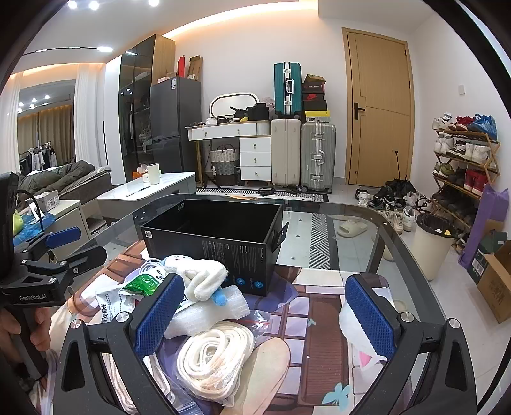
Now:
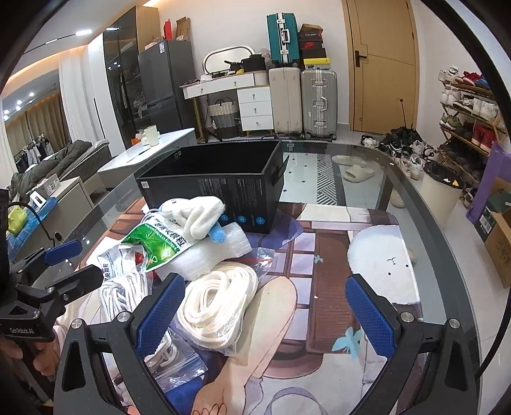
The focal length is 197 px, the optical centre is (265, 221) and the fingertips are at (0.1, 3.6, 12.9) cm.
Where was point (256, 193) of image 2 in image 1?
[257, 260]
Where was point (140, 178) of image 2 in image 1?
[144, 227]
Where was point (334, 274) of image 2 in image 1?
[325, 336]
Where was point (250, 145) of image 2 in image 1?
[252, 207]
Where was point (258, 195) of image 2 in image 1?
[258, 262]
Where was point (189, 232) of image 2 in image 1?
[193, 293]
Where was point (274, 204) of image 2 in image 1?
[271, 267]
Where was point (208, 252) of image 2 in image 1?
[209, 312]
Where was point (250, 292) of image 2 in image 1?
[247, 352]
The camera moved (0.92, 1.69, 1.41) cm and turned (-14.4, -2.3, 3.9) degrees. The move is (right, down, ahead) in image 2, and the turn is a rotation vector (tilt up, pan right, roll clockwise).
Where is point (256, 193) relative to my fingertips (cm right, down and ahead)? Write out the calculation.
Match in image 1: (257, 260)
Lens distortion: too large to triangulate
Depth ≈ 18.9 cm
Right of the camera = (x - centre x) × depth / focal length = (256 - 265) × 18.9 / 197 = -0.9 cm
Down from the camera = (y - centre y) × depth / focal length = (193 - 221) × 18.9 / 197 = -2.7 cm
From the fingertips = (right, down, depth) - fingertips = (-0.9, -2.7, 18.9) - (0.1, 3.6, 12.9) = (-1.0, -6.3, 6.0) cm
Between the fingers? no
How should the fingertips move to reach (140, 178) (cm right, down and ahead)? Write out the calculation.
Match in image 1: (144, 227)
Lens distortion: too large to triangulate
Depth ≈ 21.1 cm
Right of the camera ≈ -16.1 cm
Down from the camera ≈ -5.5 cm
From the fingertips = (right, down, depth) - fingertips = (-16.1, -5.5, 21.1) - (0.1, 3.6, 12.9) = (-16.2, -9.1, 8.2) cm
Between the fingers? no
